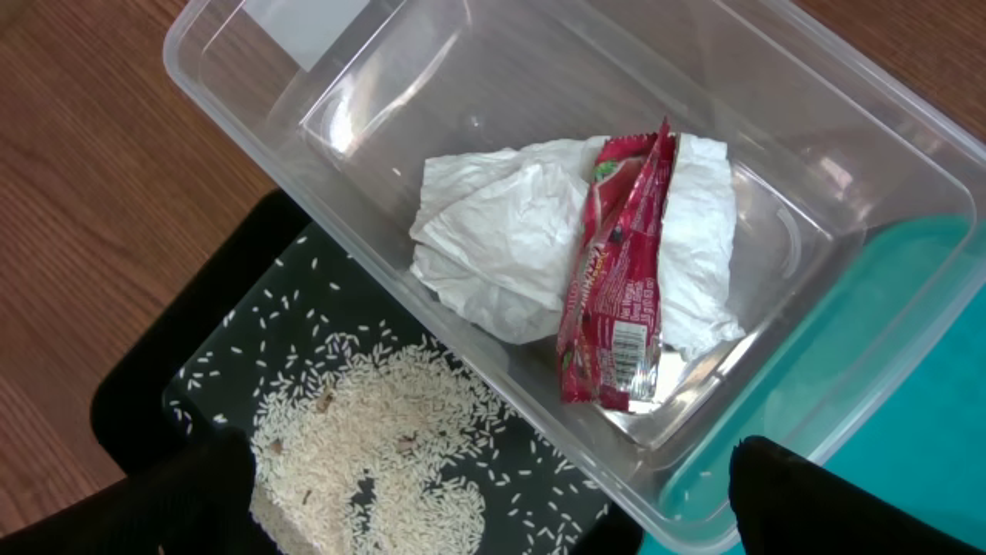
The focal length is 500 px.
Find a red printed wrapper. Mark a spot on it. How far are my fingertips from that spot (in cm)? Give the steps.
Where the fingertips would meet: pixel (489, 456), depth: about 9.5 cm
Red printed wrapper: pixel (610, 318), depth: about 24.0 cm
Ahead = object depth - fingertip depth = 24.0 - 9.5 = 14.5 cm
Right of the fingertips: about 5.6 cm
Down from the fingertips: about -1.5 cm
Total distance = sqrt(ahead^2 + right^2 + down^2) = sqrt(14.5^2 + 5.6^2 + (-1.5)^2) = 15.6 cm
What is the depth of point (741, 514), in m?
0.092
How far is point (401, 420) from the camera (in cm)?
29.7
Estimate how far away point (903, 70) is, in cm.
28.3
